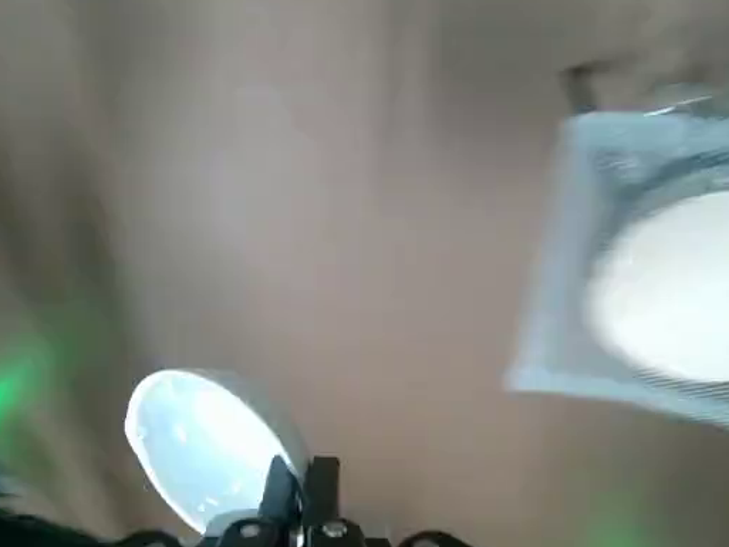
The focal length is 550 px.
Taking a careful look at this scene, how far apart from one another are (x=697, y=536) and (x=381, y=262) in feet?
1.16

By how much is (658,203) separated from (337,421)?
0.38 m

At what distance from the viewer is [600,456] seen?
1.461ft

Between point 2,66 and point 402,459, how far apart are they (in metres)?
0.47

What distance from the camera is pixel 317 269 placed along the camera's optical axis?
0.42 meters

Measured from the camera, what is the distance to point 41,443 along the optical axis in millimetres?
728

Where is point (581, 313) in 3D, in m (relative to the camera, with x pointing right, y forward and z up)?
(0.088, 0.226, -0.016)

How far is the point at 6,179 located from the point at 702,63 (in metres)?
0.52

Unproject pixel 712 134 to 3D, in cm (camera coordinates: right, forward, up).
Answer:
(11.0, 17.9, 4.4)

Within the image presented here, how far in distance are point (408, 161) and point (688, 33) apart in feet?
0.52

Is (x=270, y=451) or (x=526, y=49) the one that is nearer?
(x=270, y=451)

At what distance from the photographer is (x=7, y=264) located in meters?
0.53

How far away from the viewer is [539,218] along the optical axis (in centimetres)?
35.0

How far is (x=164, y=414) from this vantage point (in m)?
0.17

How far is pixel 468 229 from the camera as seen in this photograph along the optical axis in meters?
0.37

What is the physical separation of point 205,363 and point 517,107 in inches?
14.38

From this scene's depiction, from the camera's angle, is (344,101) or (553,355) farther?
(344,101)

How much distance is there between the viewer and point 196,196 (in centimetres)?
41.8

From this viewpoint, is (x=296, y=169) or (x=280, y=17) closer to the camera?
(x=280, y=17)

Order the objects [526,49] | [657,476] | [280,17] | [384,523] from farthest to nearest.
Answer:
[384,523] > [657,476] > [280,17] > [526,49]

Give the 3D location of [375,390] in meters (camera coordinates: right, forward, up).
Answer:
(0.009, 0.478, -0.102)

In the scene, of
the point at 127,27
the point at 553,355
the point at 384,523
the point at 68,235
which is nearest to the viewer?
the point at 553,355

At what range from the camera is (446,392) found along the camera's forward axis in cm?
45.6
